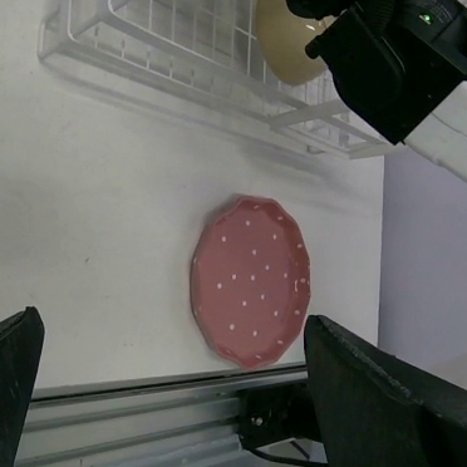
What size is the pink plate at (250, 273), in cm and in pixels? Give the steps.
Real size ≈ 19.3 cm
Opposite edges: (250, 197), (250, 368)
Apparent size = 368 - 197 = 171 px
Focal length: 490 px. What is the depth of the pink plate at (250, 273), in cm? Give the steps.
Depth = focal length × real size / apparent size = 490 × 19.3 / 171 = 55.3 cm
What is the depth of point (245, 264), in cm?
56.2
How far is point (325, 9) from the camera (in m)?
0.284
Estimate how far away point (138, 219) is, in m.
0.472
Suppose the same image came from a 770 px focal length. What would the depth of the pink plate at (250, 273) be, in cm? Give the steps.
Depth = focal length × real size / apparent size = 770 × 19.3 / 171 = 86.9 cm
